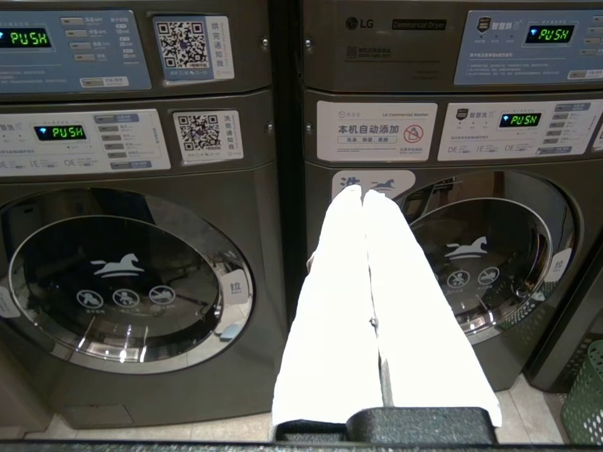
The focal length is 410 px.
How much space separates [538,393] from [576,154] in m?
0.901

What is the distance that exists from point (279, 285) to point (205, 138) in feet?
1.272

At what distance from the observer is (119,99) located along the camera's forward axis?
0.620m

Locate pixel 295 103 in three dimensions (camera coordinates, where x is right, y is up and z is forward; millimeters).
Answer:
(-9, 205, 693)

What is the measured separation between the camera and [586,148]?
710 mm

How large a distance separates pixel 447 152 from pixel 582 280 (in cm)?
61.0

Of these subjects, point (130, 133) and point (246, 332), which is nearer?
point (130, 133)

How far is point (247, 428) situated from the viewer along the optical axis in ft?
3.984

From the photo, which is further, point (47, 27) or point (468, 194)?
point (468, 194)

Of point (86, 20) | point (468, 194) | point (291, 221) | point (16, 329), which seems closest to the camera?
point (86, 20)

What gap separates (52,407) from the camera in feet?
4.041

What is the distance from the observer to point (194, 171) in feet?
2.327

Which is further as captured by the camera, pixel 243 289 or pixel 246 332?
pixel 246 332

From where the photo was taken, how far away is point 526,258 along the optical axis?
897 millimetres

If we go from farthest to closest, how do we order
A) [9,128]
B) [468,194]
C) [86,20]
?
[468,194] → [9,128] → [86,20]

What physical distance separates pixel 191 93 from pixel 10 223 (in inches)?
16.95

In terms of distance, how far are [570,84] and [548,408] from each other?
1.049m

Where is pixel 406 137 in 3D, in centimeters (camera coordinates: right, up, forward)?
(17.4, 14.8, 67.5)

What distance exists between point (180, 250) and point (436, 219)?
514 mm

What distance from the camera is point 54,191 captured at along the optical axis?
0.715 m

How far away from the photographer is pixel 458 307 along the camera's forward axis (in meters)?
0.981

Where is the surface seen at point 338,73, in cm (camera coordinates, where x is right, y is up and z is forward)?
(5.6, 22.8, 61.3)

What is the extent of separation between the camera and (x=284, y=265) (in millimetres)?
919
